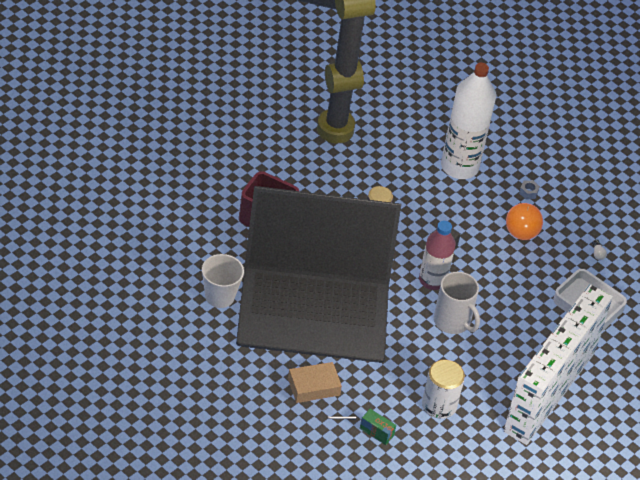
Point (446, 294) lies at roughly 496 cm from the camera.
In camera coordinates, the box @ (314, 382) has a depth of 487 cm.
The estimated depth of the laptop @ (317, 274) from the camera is 508 cm.
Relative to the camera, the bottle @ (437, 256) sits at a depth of 502 cm.
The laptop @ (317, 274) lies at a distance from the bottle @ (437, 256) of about 26 cm.
